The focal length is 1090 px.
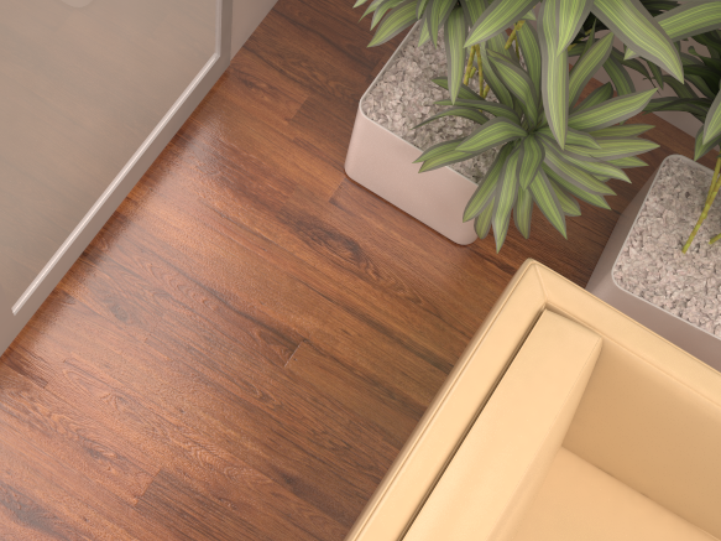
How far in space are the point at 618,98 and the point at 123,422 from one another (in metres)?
1.40

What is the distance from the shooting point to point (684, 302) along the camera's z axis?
278 cm

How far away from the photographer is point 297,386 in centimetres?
284

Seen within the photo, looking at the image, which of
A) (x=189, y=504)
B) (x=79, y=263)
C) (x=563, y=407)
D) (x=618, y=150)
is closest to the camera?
(x=563, y=407)

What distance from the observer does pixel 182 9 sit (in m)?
2.68

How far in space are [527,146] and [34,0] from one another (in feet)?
3.57

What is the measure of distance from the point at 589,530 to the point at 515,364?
54cm

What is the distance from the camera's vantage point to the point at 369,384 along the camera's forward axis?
113 inches

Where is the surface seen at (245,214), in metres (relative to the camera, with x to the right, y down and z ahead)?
(-0.31, -0.15, 3.02)

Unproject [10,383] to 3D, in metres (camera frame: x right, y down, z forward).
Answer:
(-0.89, 0.28, 2.73)

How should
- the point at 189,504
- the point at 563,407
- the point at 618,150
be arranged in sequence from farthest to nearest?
the point at 189,504, the point at 618,150, the point at 563,407

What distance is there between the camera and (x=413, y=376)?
9.49ft

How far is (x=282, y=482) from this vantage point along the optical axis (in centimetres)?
272

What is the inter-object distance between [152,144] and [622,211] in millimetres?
1323

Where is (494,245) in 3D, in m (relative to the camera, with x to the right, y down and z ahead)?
(0.37, -0.06, 3.09)

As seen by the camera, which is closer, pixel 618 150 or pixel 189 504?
pixel 618 150

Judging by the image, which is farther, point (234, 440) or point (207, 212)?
point (207, 212)

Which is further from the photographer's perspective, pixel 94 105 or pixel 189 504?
pixel 189 504

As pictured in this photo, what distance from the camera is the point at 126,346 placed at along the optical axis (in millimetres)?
2820

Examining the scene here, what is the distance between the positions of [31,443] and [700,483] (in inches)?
62.5

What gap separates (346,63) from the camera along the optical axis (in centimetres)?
327

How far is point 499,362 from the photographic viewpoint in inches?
81.6

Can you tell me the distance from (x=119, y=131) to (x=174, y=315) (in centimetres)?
49
